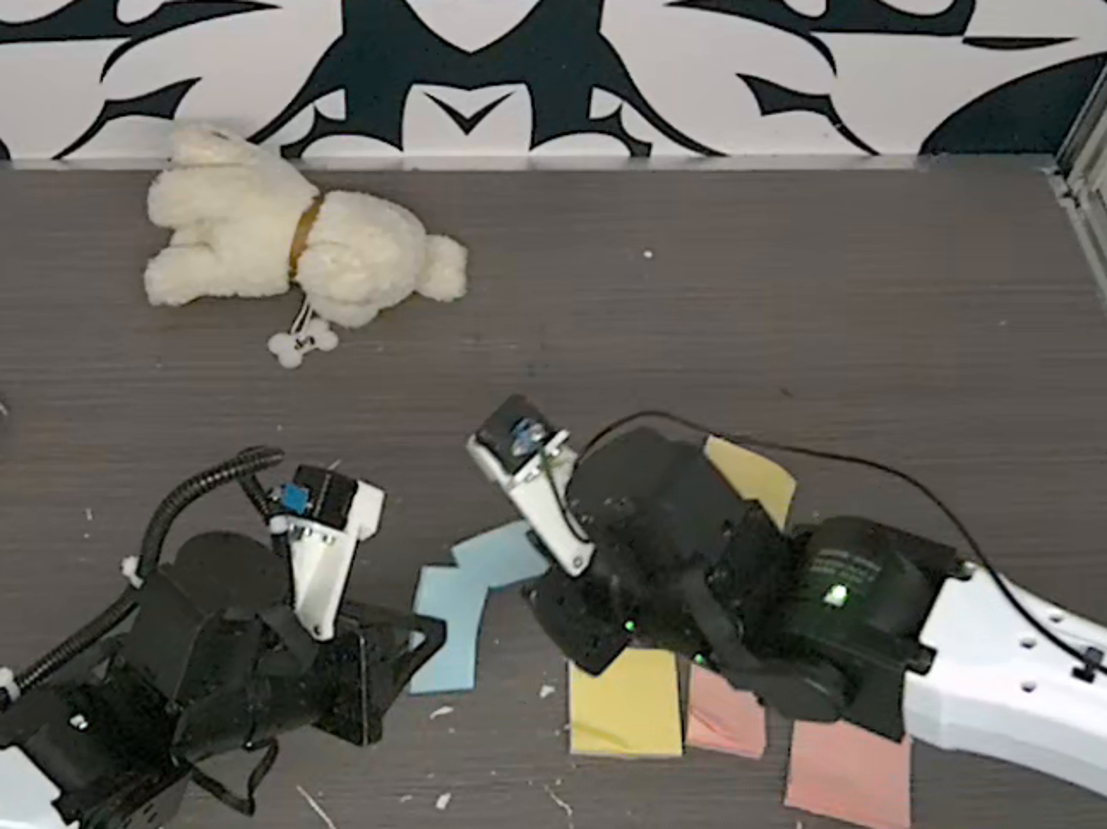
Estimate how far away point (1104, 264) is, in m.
1.215
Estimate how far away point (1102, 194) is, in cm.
126.6
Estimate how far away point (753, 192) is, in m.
1.230
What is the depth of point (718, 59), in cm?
118.4
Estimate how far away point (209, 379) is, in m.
1.081
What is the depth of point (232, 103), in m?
1.205
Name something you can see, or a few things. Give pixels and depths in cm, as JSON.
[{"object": "cream plush teddy bear", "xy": [227, 209], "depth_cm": 105.4}]
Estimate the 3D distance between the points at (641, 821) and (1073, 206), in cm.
75.3
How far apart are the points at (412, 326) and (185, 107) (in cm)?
31.5
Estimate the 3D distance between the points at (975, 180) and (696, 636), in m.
0.826
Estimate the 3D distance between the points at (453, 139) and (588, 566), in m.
0.643
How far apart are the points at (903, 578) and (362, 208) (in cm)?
61.2
